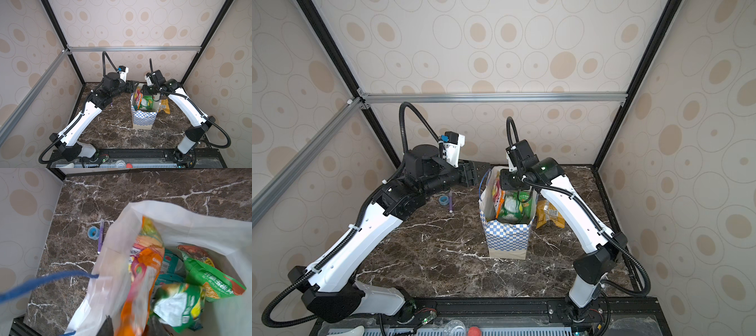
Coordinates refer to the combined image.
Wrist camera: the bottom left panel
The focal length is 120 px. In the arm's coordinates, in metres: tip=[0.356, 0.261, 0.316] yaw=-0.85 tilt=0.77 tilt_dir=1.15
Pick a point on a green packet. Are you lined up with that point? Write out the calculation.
Green packet: pixel (211, 278)
Going straight down, the gripper lands at: (166, 293)
Error right in the image ≈ 0.089 m
Error up in the image ≈ 0.035 m
Image right, in the arm's axes = (cos(yaw), sin(yaw)) = (cos(-0.85), sin(-0.85)) = (0.660, -0.751)
Image up, in the arm's axes = (-sin(yaw), cos(yaw)) = (0.751, 0.660)
Move = error right × image right + error up × image up = 0.089 × (0.660, -0.751) + 0.035 × (0.751, 0.660) = (0.085, -0.044) m
Target = tip + move = (0.356, 0.261) + (0.085, -0.044) = (0.441, 0.217) m
Length of the move = √(0.085² + (-0.044)²) = 0.096 m
Lined up (within 0.02 m)? 0.096 ≥ 0.02, so no
